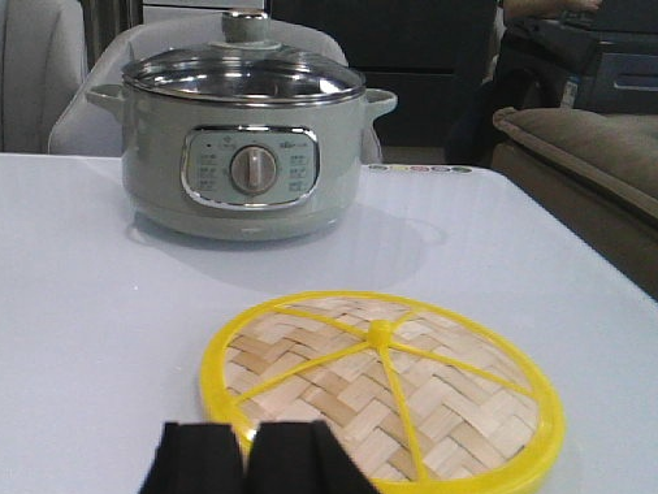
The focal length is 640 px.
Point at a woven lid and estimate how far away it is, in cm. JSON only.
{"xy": [449, 419], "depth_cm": 35.3}
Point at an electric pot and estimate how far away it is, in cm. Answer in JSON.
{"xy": [245, 124], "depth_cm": 54.3}
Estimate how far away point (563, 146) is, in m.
1.393
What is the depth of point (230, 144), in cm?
54.5
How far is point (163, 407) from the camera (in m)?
0.400
